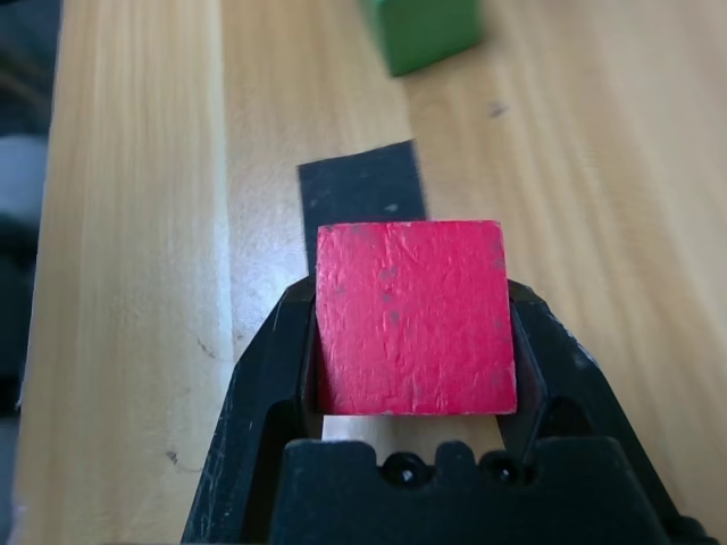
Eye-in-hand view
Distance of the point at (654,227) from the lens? 150 millimetres
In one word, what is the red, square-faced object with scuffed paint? Block
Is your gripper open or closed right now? It is closed around an object.
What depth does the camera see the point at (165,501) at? 151 millimetres
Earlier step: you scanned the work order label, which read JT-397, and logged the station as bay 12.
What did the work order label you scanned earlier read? JT-397
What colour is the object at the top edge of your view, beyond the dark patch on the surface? Green
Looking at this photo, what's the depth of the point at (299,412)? 82 millimetres
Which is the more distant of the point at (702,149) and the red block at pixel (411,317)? The point at (702,149)
